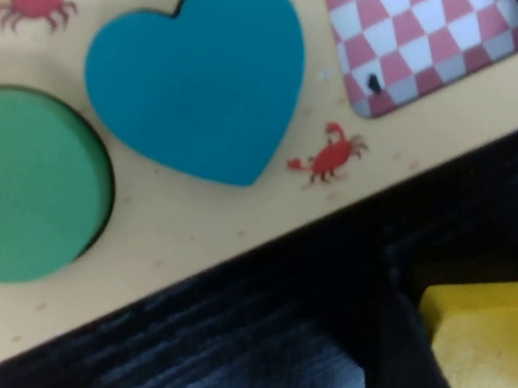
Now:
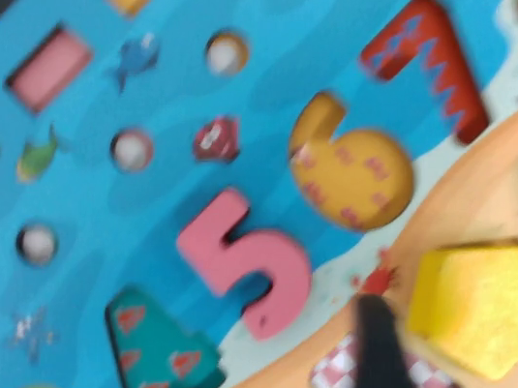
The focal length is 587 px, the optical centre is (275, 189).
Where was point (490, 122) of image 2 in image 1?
out of view
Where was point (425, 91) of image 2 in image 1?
out of view
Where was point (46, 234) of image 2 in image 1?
out of view
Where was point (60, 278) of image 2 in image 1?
out of view
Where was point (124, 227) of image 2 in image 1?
out of view
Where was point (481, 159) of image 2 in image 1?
out of view
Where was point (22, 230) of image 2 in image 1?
out of view
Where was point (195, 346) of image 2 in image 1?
out of view
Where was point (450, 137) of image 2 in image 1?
out of view
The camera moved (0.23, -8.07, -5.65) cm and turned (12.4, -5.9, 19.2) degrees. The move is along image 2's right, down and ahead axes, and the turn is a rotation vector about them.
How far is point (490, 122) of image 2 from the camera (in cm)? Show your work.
Match in image 1: out of view, so can't triangulate
Depth by eye ≈ 15.1 cm
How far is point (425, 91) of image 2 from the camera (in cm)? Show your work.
Match in image 1: out of view, so can't triangulate
Depth by eye ≈ 15.1 cm
